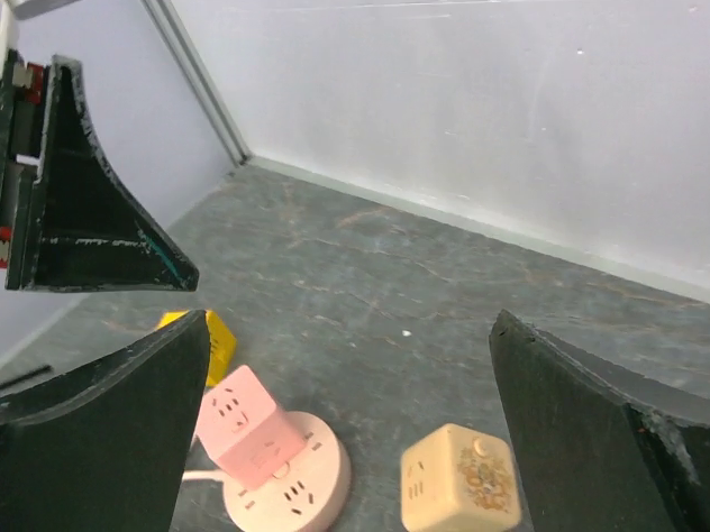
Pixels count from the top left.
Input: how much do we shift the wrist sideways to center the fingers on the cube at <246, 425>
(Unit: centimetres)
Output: Left: 7.7 cm.
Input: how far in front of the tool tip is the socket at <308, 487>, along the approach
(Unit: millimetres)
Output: 19 mm.
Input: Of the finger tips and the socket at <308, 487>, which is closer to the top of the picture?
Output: The finger tips.
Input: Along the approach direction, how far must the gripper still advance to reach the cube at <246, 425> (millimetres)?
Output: 50 mm.
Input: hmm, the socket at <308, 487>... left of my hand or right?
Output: Left.
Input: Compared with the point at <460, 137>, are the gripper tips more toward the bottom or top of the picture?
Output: Bottom.
